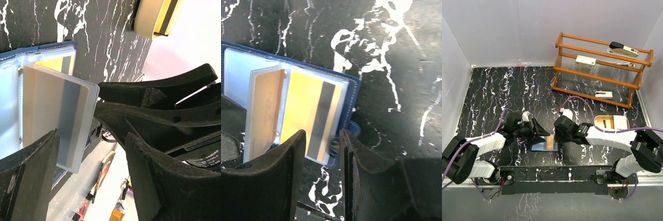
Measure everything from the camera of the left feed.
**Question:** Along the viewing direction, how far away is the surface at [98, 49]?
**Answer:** Estimated at 0.256 m.

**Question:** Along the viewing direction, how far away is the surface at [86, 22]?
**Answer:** Estimated at 0.197 m.

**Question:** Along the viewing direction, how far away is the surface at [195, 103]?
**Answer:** Estimated at 0.191 m.

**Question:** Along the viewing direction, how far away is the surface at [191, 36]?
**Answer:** Estimated at 0.627 m.

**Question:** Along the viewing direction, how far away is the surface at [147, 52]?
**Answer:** Estimated at 0.634 m.

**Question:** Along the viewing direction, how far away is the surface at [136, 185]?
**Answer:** Estimated at 0.110 m.

